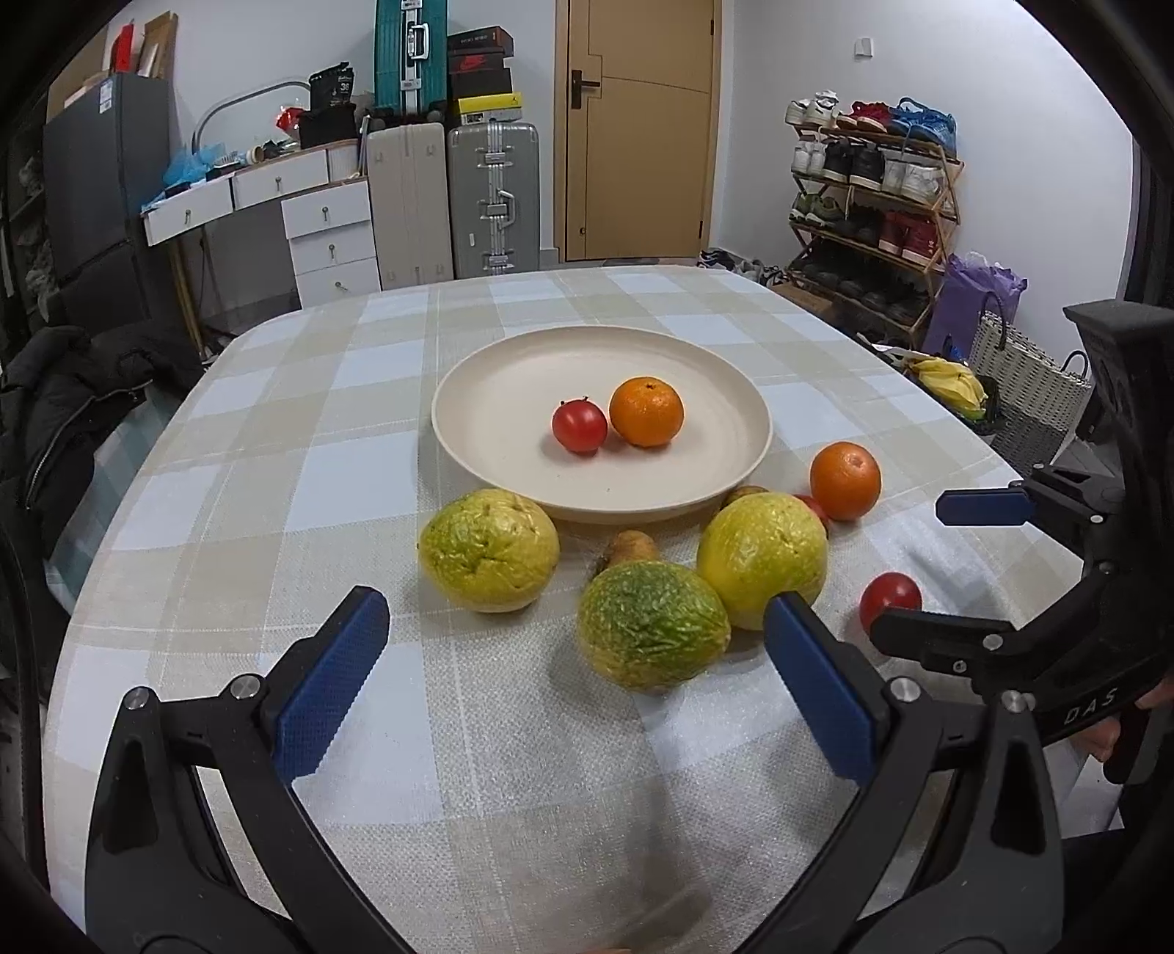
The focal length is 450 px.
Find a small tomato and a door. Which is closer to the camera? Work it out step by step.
Small tomato: pixel (579, 425), depth: about 28.1 cm
Door: pixel (638, 124), depth: about 241.0 cm
Comparison: 28.1 < 241.0
Closer to the camera: small tomato
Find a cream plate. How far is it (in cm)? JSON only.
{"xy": [513, 382], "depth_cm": 36.5}
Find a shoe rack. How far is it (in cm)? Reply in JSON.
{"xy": [872, 205], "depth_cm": 139.6}
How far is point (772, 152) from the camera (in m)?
2.18
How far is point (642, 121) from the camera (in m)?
2.40
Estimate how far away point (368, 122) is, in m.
1.76
